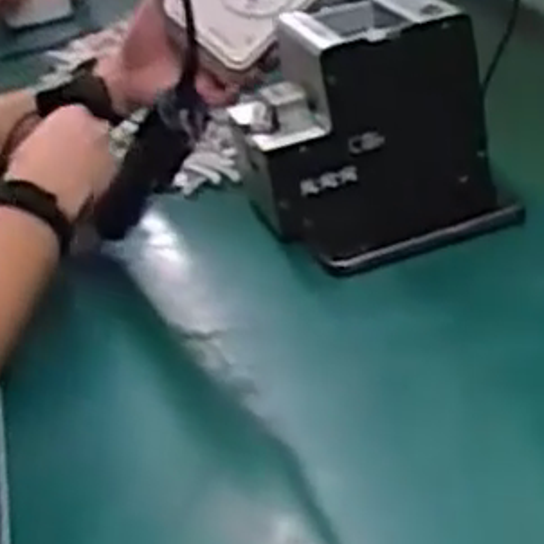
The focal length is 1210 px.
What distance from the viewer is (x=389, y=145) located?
3.132 feet

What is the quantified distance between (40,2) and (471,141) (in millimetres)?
1088

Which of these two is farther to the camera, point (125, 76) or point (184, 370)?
point (125, 76)

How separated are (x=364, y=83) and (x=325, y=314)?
7.96 inches

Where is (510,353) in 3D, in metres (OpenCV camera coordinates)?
(0.150, 0.051, 0.747)

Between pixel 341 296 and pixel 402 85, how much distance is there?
18.1cm

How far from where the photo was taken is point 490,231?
901mm

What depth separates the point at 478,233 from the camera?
906 millimetres

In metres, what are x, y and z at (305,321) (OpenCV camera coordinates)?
(0.023, 0.034, 0.838)

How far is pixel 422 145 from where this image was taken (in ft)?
3.136

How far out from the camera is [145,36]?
1212 mm

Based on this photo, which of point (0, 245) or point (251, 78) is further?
point (251, 78)

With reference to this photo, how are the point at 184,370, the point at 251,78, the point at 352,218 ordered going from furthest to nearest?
the point at 251,78 > the point at 352,218 > the point at 184,370

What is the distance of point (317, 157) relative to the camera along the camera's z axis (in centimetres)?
94.7

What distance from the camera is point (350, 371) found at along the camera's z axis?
0.776 metres

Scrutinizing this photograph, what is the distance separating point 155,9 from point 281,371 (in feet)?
1.611

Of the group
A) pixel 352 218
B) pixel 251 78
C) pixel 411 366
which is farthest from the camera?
pixel 251 78

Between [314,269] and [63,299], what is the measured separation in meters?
0.184

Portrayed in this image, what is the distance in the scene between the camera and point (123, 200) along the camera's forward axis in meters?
0.908

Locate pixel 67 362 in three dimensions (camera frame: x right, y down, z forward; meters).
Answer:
(-0.140, 0.063, 0.847)

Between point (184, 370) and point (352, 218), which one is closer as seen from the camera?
point (184, 370)

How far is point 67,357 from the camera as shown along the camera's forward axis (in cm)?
84.8

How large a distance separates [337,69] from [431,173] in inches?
4.58
